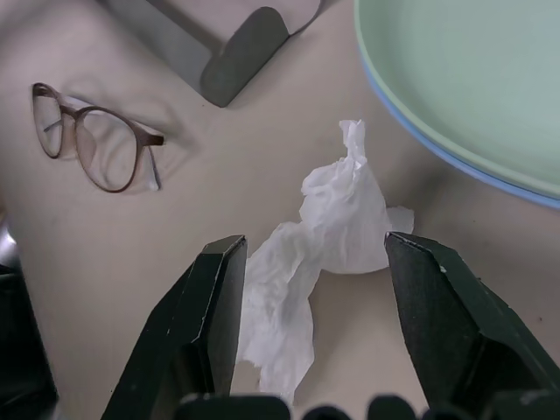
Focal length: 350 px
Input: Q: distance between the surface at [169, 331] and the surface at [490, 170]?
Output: 10.0 cm
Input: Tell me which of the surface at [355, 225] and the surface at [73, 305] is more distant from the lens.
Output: The surface at [73, 305]
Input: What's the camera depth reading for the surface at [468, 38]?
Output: 15.5 cm
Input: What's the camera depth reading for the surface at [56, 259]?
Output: 20.4 cm
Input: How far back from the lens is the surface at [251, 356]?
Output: 11.9 cm
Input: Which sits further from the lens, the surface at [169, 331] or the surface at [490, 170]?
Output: The surface at [490, 170]
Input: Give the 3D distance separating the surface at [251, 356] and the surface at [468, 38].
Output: 16.5 cm
